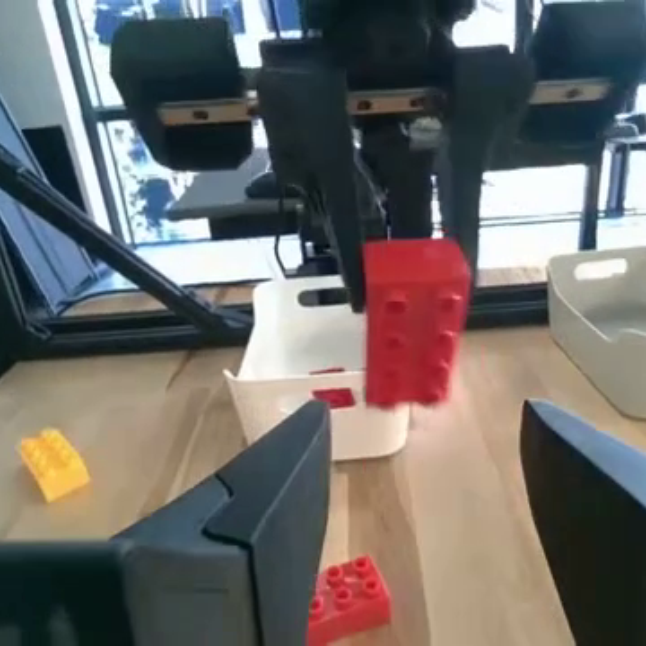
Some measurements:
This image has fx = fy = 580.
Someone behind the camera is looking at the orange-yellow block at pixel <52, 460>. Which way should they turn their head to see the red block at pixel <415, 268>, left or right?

right

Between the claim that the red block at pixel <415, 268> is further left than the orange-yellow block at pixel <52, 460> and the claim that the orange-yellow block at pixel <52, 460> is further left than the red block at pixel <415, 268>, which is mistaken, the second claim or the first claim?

the first claim

